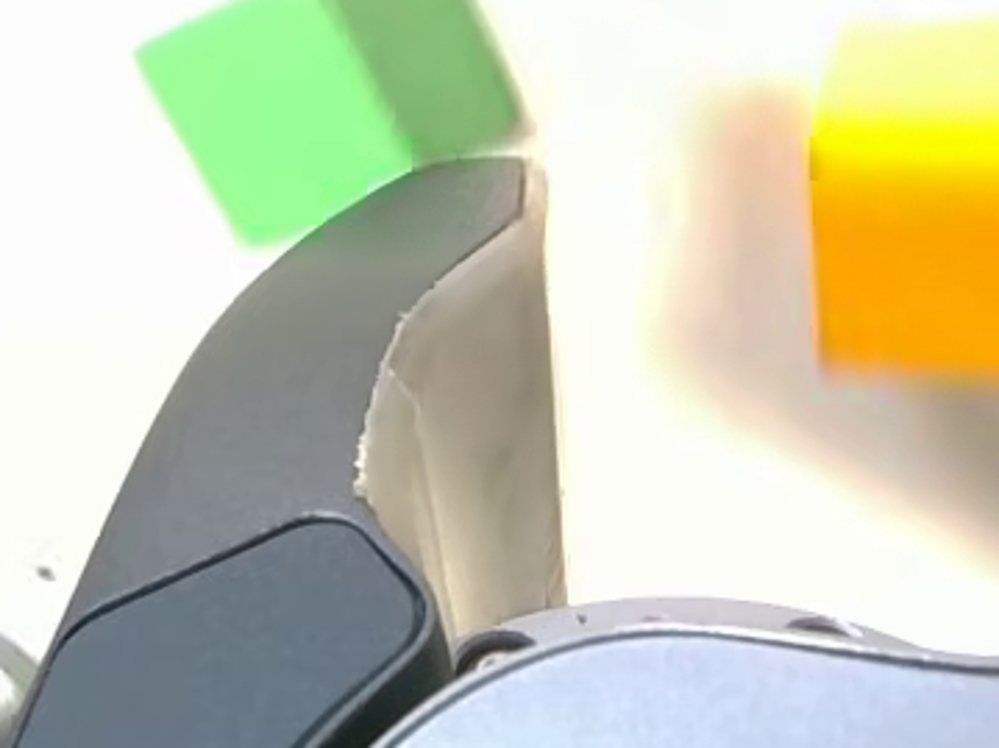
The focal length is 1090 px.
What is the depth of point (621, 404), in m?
0.225
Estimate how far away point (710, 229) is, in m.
0.198
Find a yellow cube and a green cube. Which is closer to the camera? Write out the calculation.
Yellow cube: pixel (980, 204), depth ≈ 13.6 cm
Green cube: pixel (332, 79), depth ≈ 16.1 cm
Depths: 13.6 < 16.1
Closer to the camera: yellow cube
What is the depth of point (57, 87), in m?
0.236
